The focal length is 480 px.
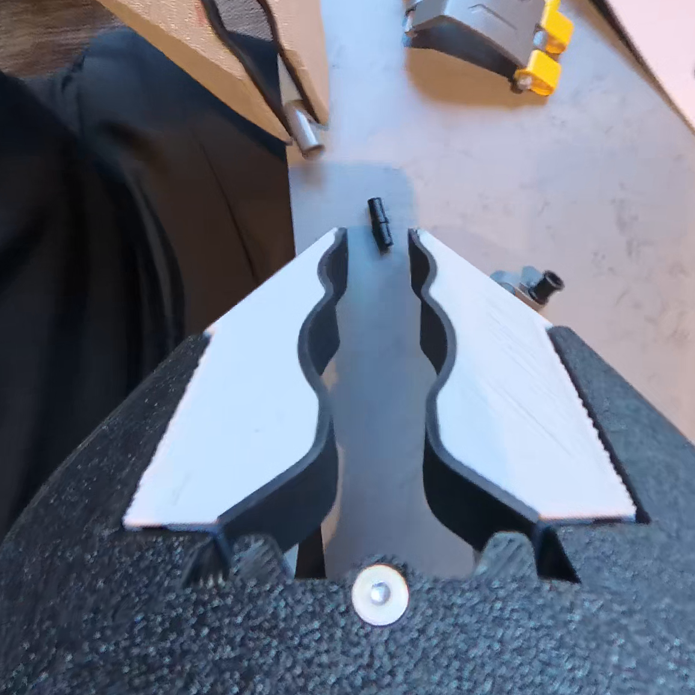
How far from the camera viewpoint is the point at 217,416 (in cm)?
8.1

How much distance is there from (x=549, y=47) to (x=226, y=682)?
0.183 meters

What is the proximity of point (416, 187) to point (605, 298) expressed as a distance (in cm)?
7.1

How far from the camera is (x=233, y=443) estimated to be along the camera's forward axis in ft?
0.252

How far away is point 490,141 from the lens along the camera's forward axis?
0.152 meters

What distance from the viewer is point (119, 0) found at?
11.8cm

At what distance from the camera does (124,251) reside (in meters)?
0.232

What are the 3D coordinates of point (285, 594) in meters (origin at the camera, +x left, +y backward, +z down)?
(0.006, -0.056, 0.025)

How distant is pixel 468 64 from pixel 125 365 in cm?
18.5

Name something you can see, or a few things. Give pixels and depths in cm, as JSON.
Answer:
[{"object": "grey axle", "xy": [305, 136], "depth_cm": 14.5}, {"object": "small black pin", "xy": [380, 225], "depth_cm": 15.1}, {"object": "small grey connector", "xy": [531, 285], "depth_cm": 14.2}]

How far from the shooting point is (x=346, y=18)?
155 mm

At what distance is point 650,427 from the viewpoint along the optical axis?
2.95 inches

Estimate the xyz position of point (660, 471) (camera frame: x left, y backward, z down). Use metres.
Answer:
(-0.045, -0.069, 0.017)

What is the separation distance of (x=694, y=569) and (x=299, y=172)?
0.143m

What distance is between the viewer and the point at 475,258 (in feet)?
0.504
